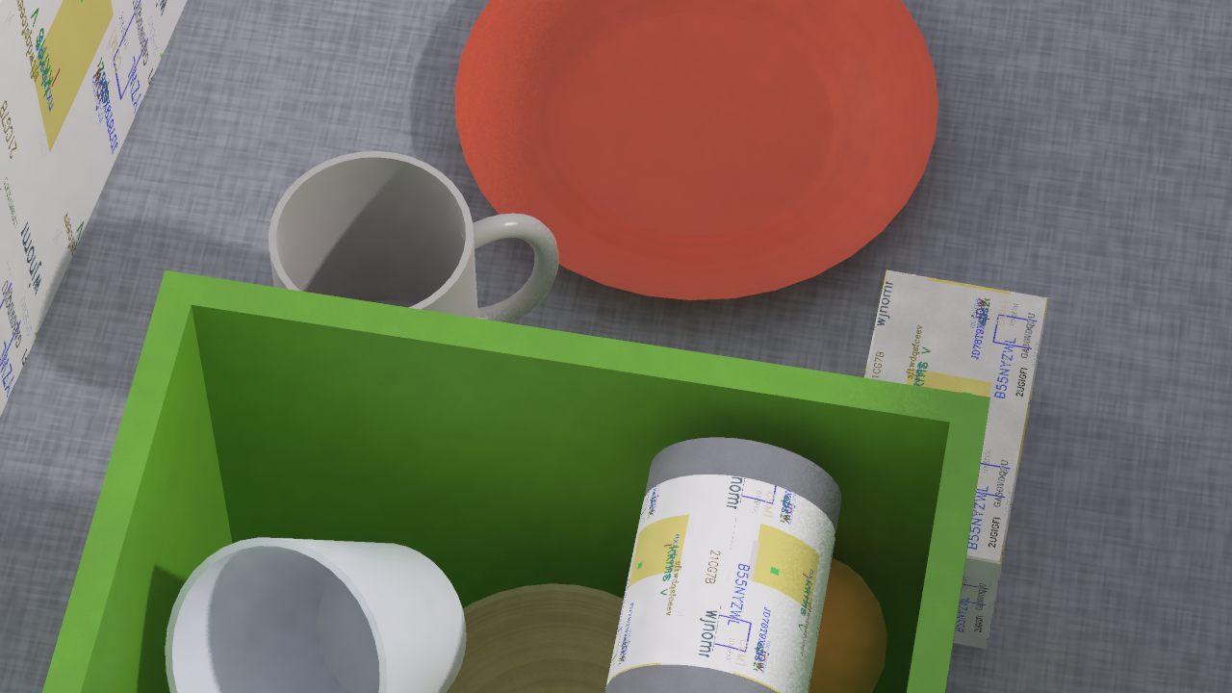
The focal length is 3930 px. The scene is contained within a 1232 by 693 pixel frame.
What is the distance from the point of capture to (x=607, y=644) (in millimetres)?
1491

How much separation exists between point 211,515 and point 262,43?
12.21 inches

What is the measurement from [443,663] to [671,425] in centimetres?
11.9

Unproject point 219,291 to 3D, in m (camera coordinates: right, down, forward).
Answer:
(-0.142, -0.020, 1.414)

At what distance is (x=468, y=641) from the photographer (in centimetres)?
149.1

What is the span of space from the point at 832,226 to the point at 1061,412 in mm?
127

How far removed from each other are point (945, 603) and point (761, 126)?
0.42m

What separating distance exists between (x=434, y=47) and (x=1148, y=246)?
12.87 inches

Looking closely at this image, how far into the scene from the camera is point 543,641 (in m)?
1.50

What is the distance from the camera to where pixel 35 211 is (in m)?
1.62

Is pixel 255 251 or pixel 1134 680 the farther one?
pixel 255 251

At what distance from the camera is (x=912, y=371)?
5.148 feet

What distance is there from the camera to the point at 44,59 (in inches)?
62.29

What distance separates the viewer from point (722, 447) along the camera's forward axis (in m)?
1.39

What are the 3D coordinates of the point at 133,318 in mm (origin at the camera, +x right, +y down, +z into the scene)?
(-205, -12, 1669)

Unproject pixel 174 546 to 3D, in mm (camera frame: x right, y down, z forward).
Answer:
(-162, 74, 1447)

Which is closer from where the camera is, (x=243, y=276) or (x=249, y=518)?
(x=249, y=518)

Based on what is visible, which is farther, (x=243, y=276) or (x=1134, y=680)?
(x=243, y=276)

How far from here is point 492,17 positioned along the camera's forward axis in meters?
1.73

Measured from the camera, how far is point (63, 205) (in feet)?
5.43

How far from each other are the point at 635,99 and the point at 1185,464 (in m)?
0.29
